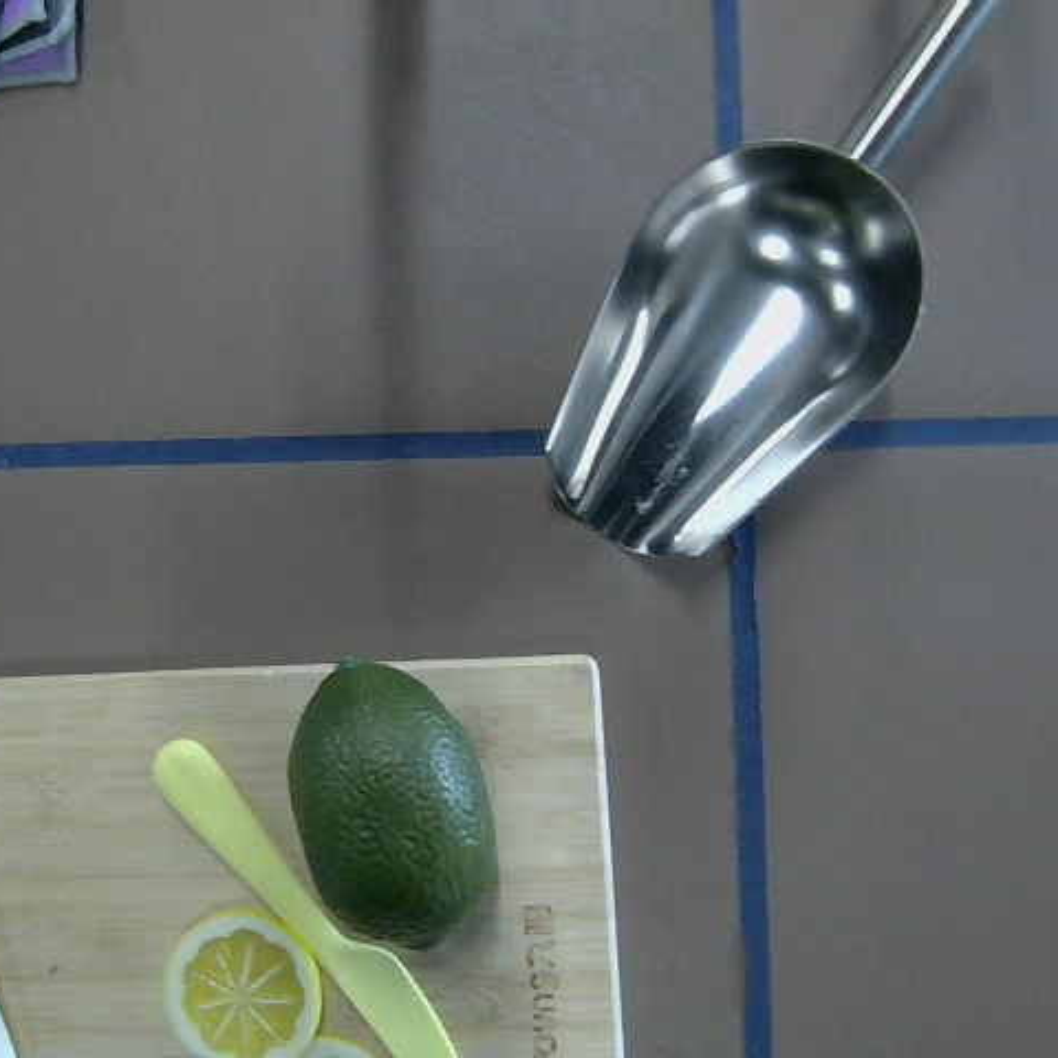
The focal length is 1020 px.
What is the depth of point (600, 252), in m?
0.392
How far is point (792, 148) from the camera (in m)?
0.336
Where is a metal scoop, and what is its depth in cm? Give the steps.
Pixel: (759, 318)
Opposite edges: (659, 198), (914, 325)
Apparent span = sqrt((914 - 659)^2 + (325 - 198)^2) = 285 px
Real span: about 9.5 cm
Depth = focal length * real span / apparent span = 1020 * 9.5 / 285 = 34.0 cm
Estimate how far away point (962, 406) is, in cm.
37.2
